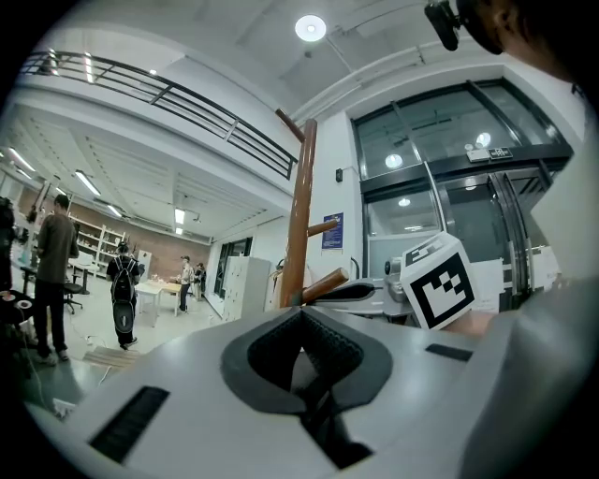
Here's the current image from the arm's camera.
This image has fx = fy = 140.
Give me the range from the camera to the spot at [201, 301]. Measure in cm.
463.6 cm.
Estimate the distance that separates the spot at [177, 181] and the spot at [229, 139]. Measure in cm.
121.6 cm.
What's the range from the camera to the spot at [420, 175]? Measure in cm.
133.8 cm.
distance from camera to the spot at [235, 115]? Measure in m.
1.808 m.
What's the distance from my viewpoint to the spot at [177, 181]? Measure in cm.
194.3 cm.
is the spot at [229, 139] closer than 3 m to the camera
Yes.
